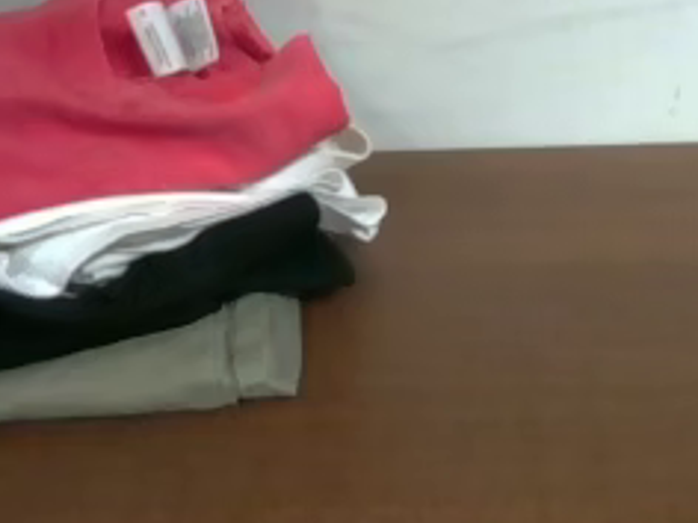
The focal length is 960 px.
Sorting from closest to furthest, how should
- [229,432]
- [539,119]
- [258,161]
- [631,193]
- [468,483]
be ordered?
[468,483] < [229,432] < [258,161] < [631,193] < [539,119]

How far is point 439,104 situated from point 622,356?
0.836ft

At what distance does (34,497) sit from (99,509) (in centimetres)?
2.7

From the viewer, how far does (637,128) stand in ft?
2.00

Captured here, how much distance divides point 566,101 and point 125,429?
1.156ft

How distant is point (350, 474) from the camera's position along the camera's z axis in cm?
36.5

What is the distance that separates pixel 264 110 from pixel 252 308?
8.9 centimetres

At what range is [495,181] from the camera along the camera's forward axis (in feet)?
1.90

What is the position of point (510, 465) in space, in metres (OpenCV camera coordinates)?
(0.062, 0.078, 0.361)

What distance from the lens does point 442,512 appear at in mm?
343

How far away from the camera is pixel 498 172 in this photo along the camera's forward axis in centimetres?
59.1

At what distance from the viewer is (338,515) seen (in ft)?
1.14

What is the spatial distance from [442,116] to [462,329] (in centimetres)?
21.8

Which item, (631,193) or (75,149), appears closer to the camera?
(75,149)

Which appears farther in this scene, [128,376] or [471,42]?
[471,42]

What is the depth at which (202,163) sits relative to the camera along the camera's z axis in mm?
429

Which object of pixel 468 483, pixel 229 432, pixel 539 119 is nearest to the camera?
pixel 468 483

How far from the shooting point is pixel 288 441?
38.6cm

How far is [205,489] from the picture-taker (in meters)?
0.37

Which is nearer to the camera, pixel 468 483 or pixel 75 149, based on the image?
pixel 468 483

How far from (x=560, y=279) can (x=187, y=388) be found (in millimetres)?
192

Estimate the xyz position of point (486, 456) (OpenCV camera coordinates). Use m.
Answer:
(0.054, 0.075, 0.366)

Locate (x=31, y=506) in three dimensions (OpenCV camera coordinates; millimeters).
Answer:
(-116, 91, 366)
